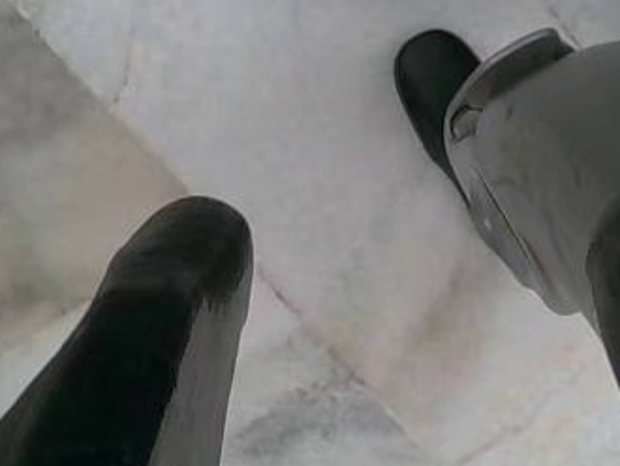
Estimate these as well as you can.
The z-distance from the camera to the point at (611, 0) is 22 in.
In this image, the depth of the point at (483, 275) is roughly 24 in.
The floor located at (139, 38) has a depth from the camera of 23 in.
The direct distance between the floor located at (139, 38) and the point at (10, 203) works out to 7 in.
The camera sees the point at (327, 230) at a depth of 24 in.
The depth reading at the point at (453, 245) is 24 in.
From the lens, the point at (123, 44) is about 23 in away.
